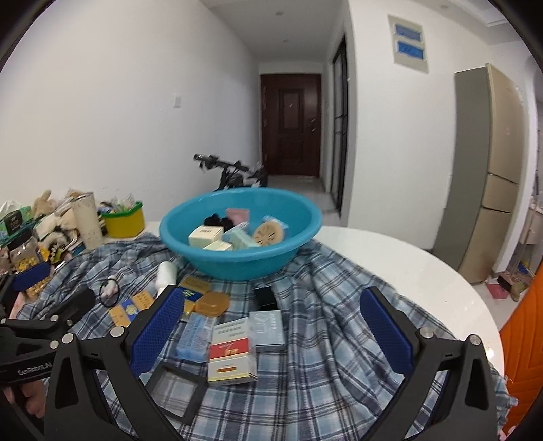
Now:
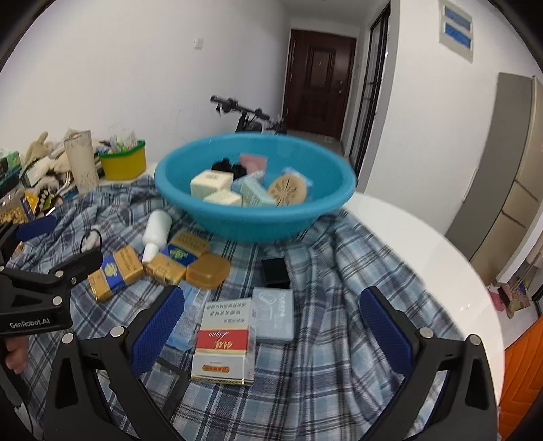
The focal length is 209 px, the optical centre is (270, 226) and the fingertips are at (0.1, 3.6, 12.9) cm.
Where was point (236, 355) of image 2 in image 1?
[241, 357]
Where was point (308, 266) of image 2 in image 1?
[291, 290]
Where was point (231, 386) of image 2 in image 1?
[241, 386]
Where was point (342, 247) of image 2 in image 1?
[317, 272]
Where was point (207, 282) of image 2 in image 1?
[212, 311]
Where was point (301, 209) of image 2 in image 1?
[279, 246]
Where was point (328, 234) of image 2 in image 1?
[306, 265]
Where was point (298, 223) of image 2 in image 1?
[279, 258]
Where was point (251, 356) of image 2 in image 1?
[253, 357]
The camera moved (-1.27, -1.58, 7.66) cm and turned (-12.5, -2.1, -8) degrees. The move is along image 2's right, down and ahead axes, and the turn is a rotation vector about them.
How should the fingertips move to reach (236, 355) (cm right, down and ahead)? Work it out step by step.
In image 1: (241, 357)
Lens distortion: significant, but it mostly cancels in the depth
Without the rotation = (241, 357) rotated by (12.5, 2.1, 8) degrees = (238, 296)
Parallax in y = 296 - 355 = -59 px
Pixels from centre = 296 - 226 = 70 px
Depth = (focal length * move down - pixels from centre * move ahead) / parallax = (209 * (-1.58) - 70 * 7.66) / (-59) = (-330.22 - 536.2) / (-59) = -866.42 / (-59) = 14.7 cm
Right of the camera ~ -2.8 cm
Down from the camera ~ 10.6 cm
From the fingertips = (right, down, depth) - fingertips = (-2.8, 10.6, 14.7) - (0.1, 3.6, 12.9) = (-2.9, 7.0, 1.8) cm
Between the fingers? no
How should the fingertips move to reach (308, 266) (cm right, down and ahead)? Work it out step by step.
In image 1: (291, 290)
Lens distortion: too large to triangulate
Depth by eye ~ 26.5 cm
Right of the camera = (x - centre x) * depth / focal length = (308 - 270) * 26.5 / 209 = 4.8 cm
Down from the camera = (y - centre y) * depth / focal length = (266 - 226) * 26.5 / 209 = 5.1 cm
From the fingertips = (right, down, depth) - fingertips = (4.8, 5.1, 26.5) - (0.1, 3.6, 12.9) = (4.7, 1.5, 13.6) cm
Between the fingers? no
